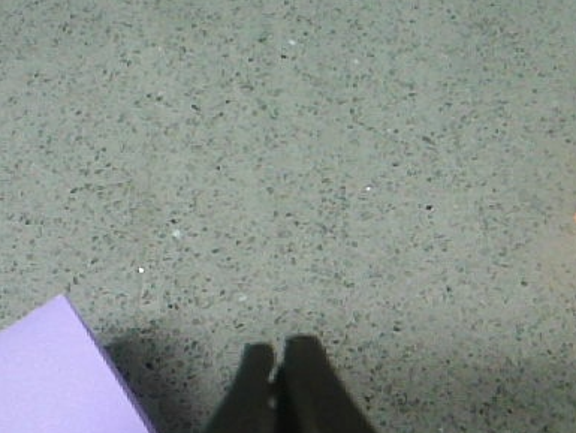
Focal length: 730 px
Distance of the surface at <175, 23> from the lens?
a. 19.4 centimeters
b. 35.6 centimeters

b. 35.6 centimeters

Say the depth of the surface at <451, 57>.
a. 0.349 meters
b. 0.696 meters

a. 0.349 meters

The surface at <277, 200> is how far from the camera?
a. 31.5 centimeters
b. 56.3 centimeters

a. 31.5 centimeters

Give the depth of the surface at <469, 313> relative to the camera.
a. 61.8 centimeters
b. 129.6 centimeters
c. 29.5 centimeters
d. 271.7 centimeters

c. 29.5 centimeters

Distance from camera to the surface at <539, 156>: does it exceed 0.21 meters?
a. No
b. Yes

b. Yes

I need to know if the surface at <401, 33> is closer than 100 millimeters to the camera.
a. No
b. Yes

a. No

